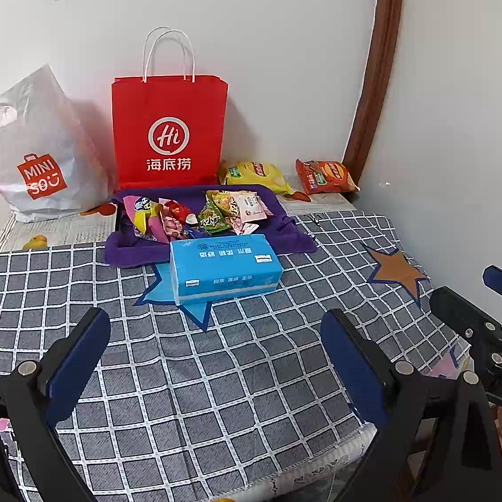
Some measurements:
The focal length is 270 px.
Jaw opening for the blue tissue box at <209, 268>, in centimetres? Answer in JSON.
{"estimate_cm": 9.2}

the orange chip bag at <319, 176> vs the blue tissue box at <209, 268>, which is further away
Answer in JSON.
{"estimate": "orange chip bag"}

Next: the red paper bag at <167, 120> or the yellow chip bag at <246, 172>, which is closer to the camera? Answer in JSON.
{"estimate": "red paper bag"}

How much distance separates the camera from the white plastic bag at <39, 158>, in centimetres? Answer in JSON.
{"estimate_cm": 42.9}

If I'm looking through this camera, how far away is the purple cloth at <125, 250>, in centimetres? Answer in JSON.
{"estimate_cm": 41.4}

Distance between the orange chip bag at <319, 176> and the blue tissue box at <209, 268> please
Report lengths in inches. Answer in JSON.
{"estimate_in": 19.9}

